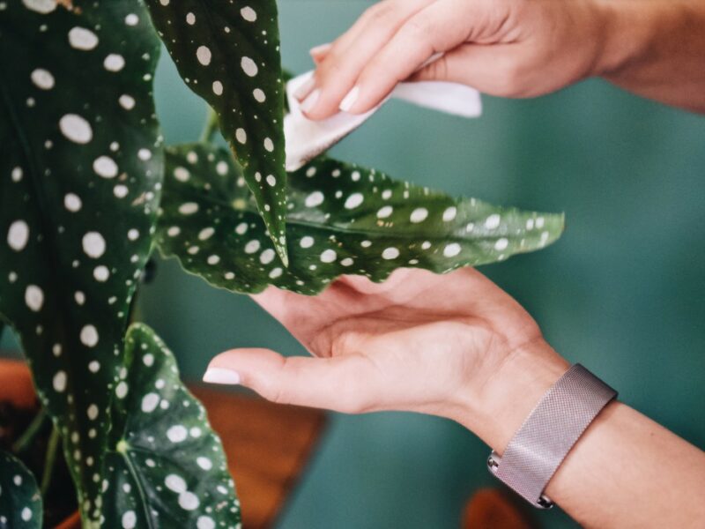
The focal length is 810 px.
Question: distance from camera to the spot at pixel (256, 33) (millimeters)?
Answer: Estimated at 244 mm.

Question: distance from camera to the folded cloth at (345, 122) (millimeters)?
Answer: Estimated at 351 mm.

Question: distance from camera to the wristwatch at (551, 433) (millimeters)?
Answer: Estimated at 321 mm.

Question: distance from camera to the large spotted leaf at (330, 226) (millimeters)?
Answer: Estimated at 334 mm.

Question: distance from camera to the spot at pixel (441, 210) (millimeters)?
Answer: Estimated at 315 mm.

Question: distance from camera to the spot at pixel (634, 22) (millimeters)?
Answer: Estimated at 392 mm.

